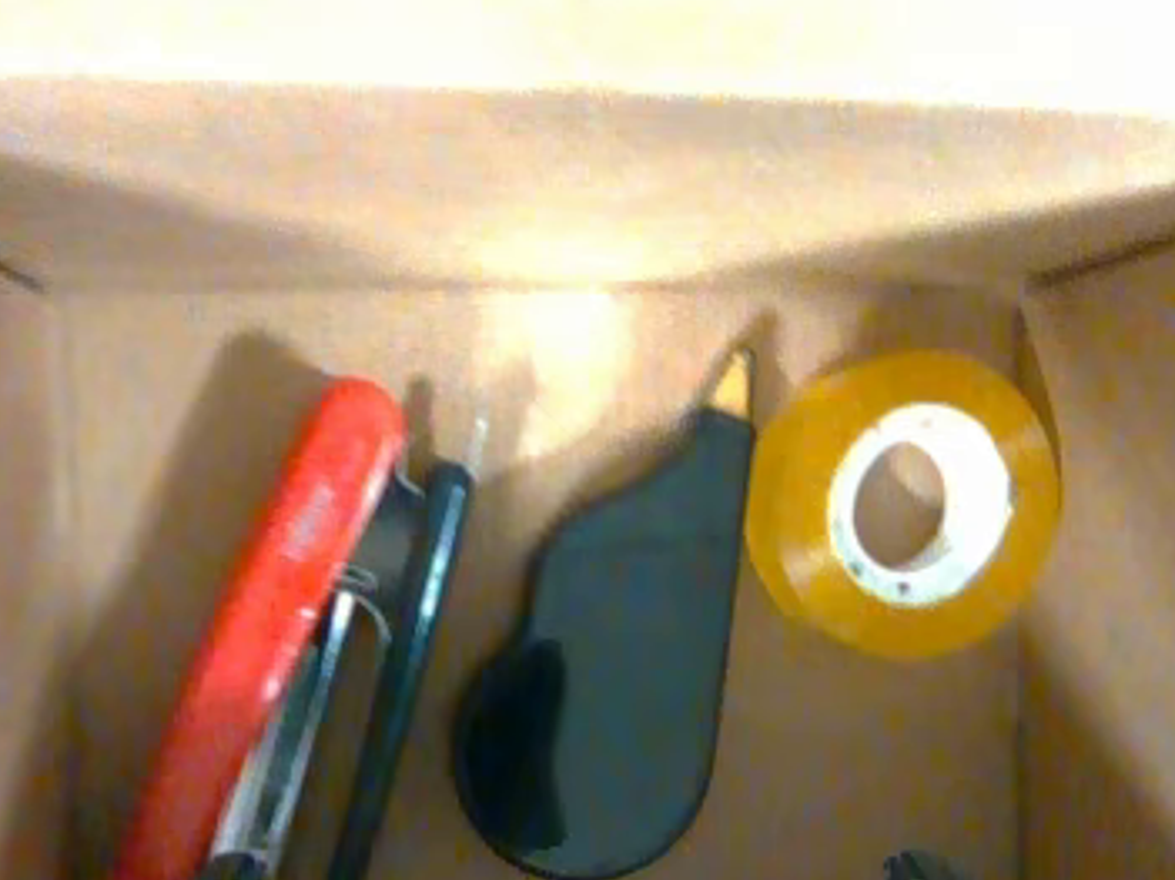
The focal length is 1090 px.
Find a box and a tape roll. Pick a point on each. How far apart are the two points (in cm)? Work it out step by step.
Box: pixel (65, 175), depth ~ 12.4 cm
Tape roll: pixel (928, 403), depth ~ 19.7 cm
Gap across the image ~ 12.3 cm
Depth gap = 19.7 - 12.4 = 7.3 cm
Total distance = sqrt(gap across the image**2 + depth gap**2) = sqrt(12.3**2 + 7.3**2) = 14.3 cm
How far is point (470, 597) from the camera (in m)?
0.203
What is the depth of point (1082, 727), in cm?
20.1
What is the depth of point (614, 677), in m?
0.194
